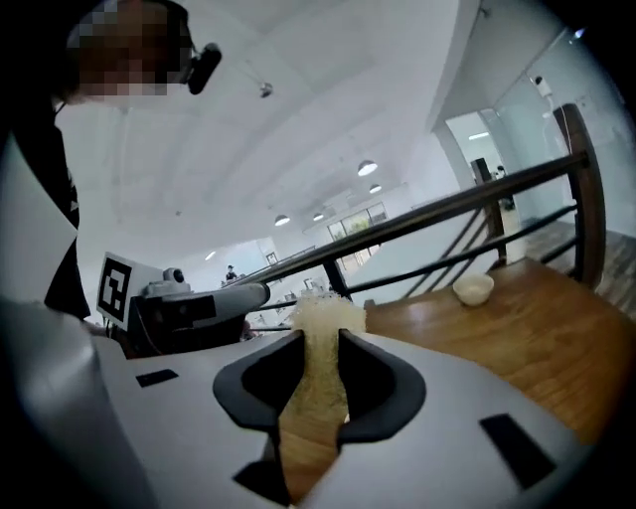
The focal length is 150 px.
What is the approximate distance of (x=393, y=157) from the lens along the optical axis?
353.9 cm

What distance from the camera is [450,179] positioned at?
216.5 centimetres

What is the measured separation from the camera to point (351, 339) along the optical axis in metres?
0.08

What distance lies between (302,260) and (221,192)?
4578 mm

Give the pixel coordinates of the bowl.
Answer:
[474,288]

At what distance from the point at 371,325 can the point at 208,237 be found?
512.7 cm

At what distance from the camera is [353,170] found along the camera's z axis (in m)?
4.04

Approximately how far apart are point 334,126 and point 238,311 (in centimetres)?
427.9

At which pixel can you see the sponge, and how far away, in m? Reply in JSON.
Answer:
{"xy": [323, 328], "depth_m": 0.104}

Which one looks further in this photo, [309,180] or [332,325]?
[309,180]

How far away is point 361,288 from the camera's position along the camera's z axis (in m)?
0.67

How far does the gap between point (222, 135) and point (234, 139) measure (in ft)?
0.96

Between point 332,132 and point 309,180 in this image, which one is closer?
point 332,132

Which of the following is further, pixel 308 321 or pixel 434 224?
pixel 434 224

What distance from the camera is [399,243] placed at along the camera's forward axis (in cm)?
193.1

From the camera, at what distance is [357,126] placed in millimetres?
3085

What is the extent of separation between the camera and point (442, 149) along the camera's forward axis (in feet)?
6.64

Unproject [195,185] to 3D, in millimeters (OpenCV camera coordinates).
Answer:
(-3177, -1797, 2954)

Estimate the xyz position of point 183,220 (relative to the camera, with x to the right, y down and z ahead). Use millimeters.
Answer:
(-4092, -1076, 3505)
